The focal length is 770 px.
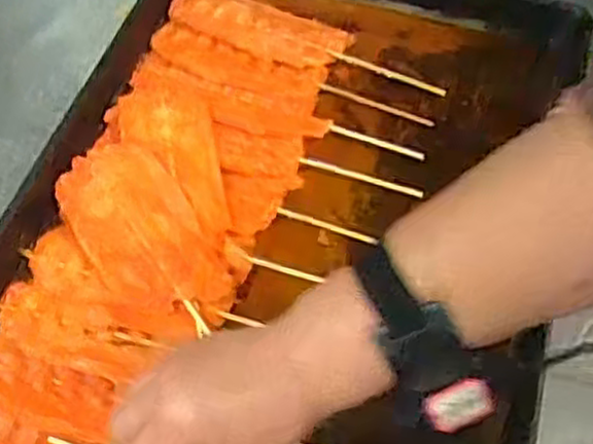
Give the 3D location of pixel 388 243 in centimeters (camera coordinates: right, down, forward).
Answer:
(4.3, 1.1, 38.4)

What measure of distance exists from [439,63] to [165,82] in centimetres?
26.2

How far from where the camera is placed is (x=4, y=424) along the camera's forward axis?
1.633ft

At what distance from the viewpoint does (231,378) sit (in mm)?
381

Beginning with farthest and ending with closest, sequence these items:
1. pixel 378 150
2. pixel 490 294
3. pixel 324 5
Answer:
pixel 324 5, pixel 378 150, pixel 490 294

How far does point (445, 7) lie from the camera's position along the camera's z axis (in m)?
0.815

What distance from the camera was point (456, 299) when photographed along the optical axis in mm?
373

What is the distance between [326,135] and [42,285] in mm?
286

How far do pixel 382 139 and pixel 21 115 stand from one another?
0.339m

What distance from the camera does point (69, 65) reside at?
75.3 cm

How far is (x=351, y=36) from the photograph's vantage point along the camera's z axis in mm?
793

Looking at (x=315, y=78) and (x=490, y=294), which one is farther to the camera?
(x=315, y=78)

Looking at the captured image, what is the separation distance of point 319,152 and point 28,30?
32.7cm

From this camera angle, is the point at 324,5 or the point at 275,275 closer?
the point at 275,275

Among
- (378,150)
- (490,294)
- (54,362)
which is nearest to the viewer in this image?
(490,294)

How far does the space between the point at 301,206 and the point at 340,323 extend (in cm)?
28.4

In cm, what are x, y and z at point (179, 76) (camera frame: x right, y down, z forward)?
(-11.0, -13.4, 72.3)

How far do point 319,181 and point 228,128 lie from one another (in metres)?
0.094

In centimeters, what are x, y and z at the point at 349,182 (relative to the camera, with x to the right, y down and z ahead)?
(4.3, -3.3, 68.3)

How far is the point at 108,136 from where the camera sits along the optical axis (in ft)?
2.171

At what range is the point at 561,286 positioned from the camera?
361mm

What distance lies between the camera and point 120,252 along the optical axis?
582 millimetres
